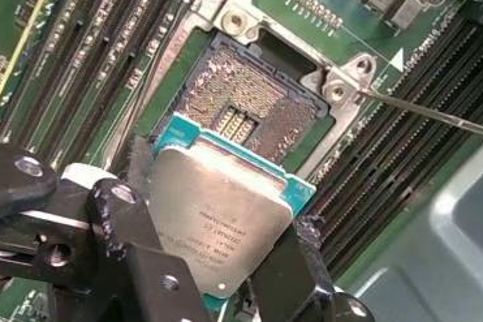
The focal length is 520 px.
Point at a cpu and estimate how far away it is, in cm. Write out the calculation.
Pixel: (220, 210)
Opposite edges: (152, 179), (271, 246)
Apparent size = sqrt((271 - 152)^2 + (246 - 179)^2) = 137 px
Real size: about 3.9 cm
Depth = focal length * real size / apparent size = 520 * 3.9 / 137 = 14.8 cm
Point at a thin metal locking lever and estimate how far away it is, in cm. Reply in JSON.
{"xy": [441, 117], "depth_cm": 16.4}
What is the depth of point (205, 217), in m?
0.145
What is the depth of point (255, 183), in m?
0.142
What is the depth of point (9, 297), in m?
0.236
